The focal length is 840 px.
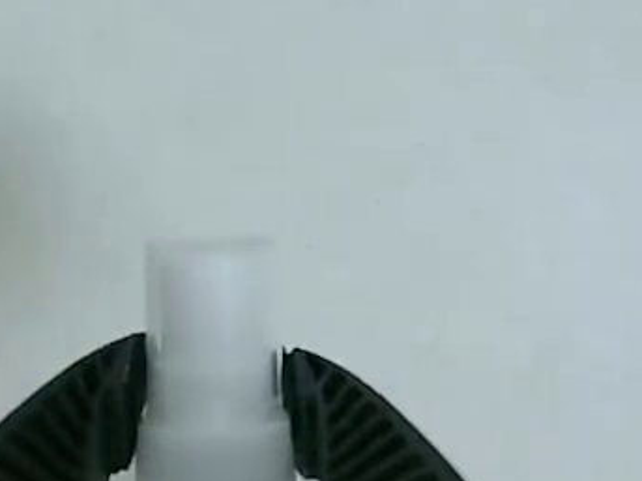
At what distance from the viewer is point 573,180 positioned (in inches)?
8.08

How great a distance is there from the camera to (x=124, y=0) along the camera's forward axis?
7.54 inches

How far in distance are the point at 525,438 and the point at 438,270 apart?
49 mm

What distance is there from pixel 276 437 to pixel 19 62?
0.374 feet

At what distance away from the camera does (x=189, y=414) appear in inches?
4.93

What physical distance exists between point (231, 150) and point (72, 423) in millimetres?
101

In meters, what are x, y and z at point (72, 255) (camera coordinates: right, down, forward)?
(-0.060, 0.004, 0.200)

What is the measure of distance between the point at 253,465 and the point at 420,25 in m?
0.114

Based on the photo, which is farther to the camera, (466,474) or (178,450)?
(466,474)

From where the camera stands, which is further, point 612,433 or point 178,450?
point 612,433

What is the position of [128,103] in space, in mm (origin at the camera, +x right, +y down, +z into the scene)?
(-45, -32, 195)

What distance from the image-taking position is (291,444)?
12.9 centimetres

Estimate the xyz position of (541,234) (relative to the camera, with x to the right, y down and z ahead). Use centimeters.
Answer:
(5.2, -0.1, 20.7)

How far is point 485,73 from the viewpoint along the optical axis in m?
0.200

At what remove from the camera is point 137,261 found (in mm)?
201

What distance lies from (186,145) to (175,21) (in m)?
0.028

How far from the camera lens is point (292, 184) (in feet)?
0.659

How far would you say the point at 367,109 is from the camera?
199 millimetres

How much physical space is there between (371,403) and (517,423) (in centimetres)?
10.7

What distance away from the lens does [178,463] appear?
0.124m

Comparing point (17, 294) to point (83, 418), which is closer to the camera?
point (83, 418)
